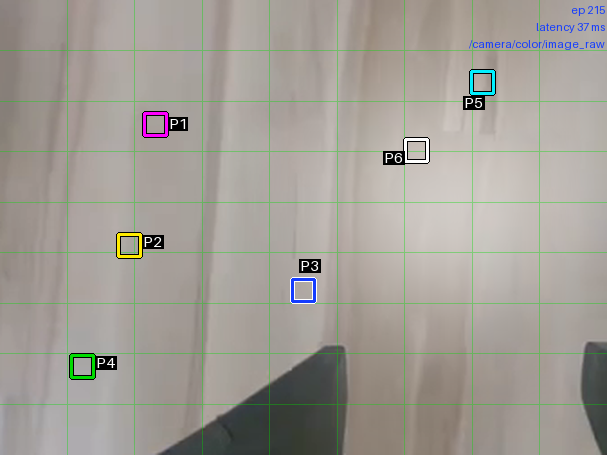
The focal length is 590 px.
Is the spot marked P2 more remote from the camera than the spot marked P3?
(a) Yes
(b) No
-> a
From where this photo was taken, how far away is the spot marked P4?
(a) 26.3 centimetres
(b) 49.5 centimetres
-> a
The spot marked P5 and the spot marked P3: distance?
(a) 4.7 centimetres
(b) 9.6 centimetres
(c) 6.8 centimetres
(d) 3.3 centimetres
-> b
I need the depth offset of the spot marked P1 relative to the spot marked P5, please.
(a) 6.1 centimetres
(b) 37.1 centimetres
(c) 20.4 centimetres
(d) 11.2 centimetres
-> a
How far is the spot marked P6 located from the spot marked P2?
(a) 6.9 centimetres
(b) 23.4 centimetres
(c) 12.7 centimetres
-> c
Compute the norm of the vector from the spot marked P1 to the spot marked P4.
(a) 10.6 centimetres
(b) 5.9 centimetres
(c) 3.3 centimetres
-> a
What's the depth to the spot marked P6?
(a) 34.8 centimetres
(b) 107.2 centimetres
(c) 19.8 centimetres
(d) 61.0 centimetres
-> c
